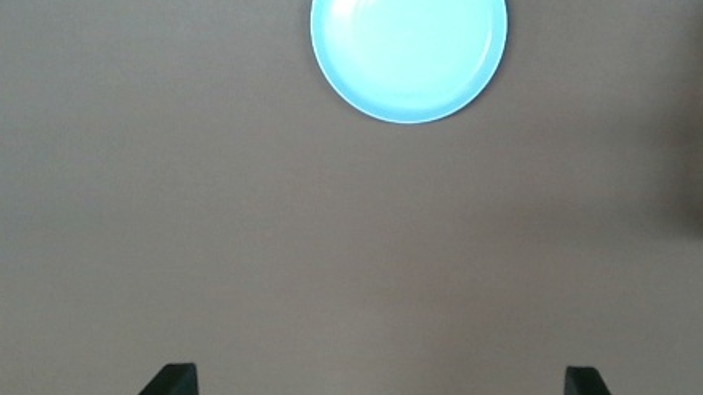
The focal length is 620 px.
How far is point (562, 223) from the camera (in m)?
0.636
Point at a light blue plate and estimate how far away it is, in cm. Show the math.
Pixel: (409, 11)
Endpoints: (311, 23), (506, 23)
Size in the image = 506 - 311 = 195 px
Actual size ≈ 18.5 cm
Distance from the camera = focal length * actual size / size in the image = 620 * 18.5 / 195 = 58.8 cm
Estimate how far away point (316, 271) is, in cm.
65.5
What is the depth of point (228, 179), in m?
0.638
